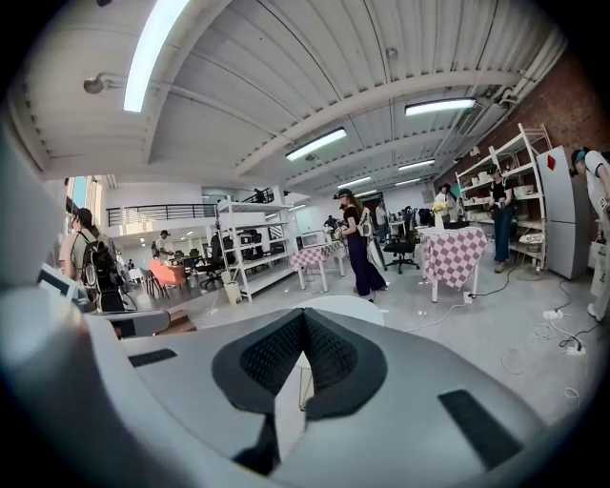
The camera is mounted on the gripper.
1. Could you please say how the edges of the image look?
Dark in the corners, with curved fisheye distortion.
2. What's nearer the camera in this picture, pixel <357, 152> or the table at <342, 308>?
That's the table at <342, 308>.
3. distance from camera to pixel <255, 151>? In m, please.
Somewhere near 2.55 meters.
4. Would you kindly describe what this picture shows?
A fisheye view past a grey gripper with dark jaws shows a large indoor workspace where several people stand among shelves, chairs and tables with checkered cloths.
5. Which has more distance from the camera: pixel <224, 294> or pixel <369, 294>?
Pixel <224, 294> is more distant.
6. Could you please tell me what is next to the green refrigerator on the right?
The refrigerator is grey, not green; white shelving is beside it.
7. I'd like the distance from the camera to pixel <429, 297>. In m, please.
It's roughly 1.38 meters from the lens.
